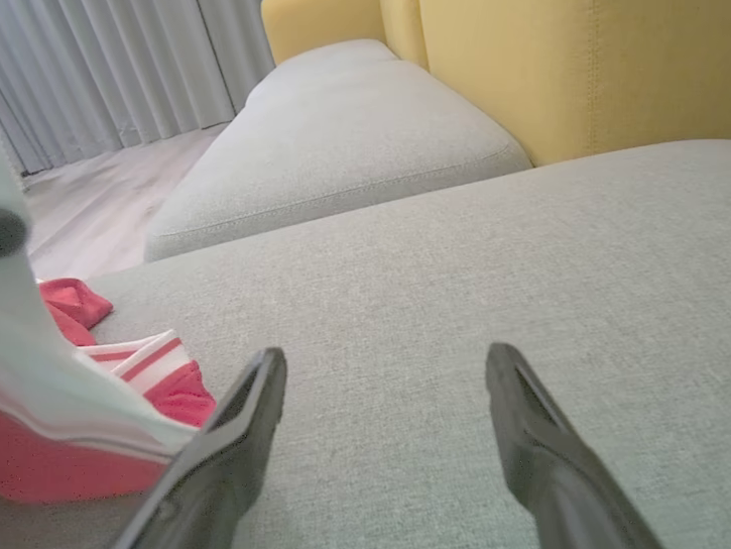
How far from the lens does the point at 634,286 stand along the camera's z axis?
0.849 feet

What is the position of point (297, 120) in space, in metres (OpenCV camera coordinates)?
(-0.125, -0.283, 0.953)

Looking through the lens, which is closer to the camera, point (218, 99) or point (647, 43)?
point (647, 43)

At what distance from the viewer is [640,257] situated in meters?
0.281

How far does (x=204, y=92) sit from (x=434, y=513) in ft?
12.944

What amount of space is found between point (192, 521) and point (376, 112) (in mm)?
871

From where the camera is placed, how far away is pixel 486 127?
73.9 centimetres

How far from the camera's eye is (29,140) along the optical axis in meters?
3.710

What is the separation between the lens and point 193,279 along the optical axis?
1.284ft

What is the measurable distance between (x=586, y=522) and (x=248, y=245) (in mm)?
401

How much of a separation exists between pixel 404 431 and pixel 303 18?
286.5 centimetres

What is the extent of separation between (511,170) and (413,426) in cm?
53.9

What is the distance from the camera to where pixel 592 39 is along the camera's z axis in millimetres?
551

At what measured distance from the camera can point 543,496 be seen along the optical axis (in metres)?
0.075

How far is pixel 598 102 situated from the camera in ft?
1.894

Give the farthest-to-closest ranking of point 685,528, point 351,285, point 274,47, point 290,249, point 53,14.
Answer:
point 53,14 → point 274,47 → point 290,249 → point 351,285 → point 685,528

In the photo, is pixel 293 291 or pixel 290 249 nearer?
pixel 293 291

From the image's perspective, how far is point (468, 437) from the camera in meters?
0.199

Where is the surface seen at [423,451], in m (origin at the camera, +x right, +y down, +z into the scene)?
(0.024, 0.072, 0.197)

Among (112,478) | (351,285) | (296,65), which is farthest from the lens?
(296,65)

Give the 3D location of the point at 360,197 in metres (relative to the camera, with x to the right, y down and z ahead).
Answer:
(-0.006, -0.101, 0.670)

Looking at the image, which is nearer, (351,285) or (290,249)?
(351,285)

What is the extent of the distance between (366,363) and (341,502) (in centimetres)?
7.7
